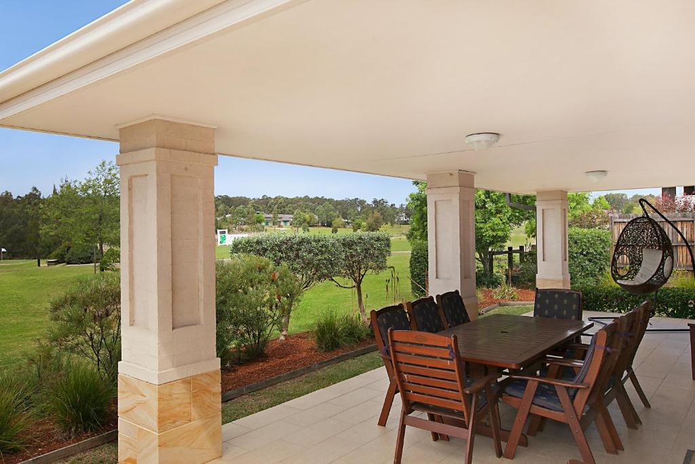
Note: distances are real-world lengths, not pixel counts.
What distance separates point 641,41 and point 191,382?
3.26 m

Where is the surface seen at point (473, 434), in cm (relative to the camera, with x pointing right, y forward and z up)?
(81, 311, -131)

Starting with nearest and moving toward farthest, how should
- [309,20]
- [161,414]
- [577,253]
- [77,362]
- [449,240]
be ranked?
[309,20] → [161,414] → [77,362] → [449,240] → [577,253]

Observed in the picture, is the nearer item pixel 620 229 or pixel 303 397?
pixel 303 397

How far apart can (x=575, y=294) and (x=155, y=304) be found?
14.6 ft

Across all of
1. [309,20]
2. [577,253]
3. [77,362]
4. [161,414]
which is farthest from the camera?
[577,253]

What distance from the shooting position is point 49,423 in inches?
160

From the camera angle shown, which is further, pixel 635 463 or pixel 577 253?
pixel 577 253

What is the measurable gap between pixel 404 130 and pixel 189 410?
2.60 meters

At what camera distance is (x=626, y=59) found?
2217mm

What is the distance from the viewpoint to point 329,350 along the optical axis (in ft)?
22.6

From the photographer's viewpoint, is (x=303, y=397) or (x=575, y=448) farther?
(x=303, y=397)

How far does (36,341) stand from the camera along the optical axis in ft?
16.6

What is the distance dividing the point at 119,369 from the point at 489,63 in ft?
10.4

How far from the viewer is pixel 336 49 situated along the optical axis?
204cm

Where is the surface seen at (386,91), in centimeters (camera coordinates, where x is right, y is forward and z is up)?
(22, 270, 79)

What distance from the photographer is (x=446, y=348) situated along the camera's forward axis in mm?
3014

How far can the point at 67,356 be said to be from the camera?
483cm

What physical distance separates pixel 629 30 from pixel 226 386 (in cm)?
487

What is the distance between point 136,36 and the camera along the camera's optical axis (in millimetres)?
2021

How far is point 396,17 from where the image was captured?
1736mm

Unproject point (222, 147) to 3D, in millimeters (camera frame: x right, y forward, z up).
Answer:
(-1170, 4504, 786)

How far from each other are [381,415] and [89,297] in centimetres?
309
